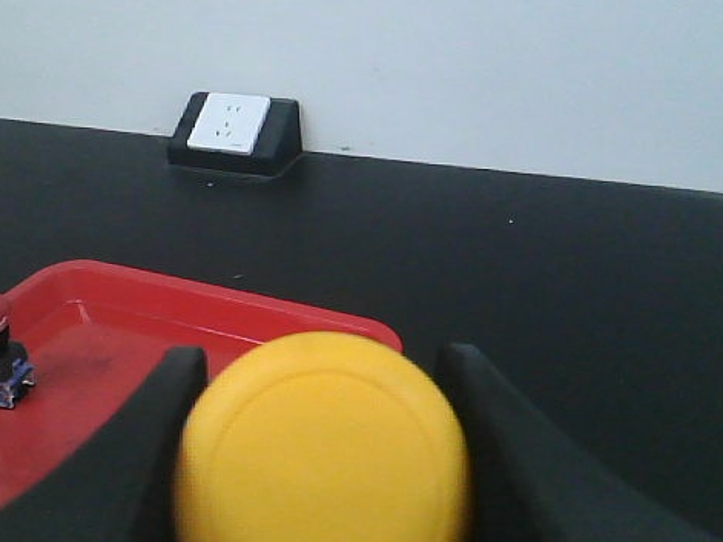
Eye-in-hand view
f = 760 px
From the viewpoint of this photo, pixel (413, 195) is 0.845 metres away.
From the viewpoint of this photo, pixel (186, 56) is 0.954 metres away.
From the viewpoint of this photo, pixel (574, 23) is 0.793 metres away.
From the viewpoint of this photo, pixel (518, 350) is 0.604 metres away.
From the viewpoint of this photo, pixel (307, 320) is 0.588 metres away.
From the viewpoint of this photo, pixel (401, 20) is 0.845 metres away.
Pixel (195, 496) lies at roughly 0.096 metres from the camera.
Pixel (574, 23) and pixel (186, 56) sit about 0.477 metres from each other.
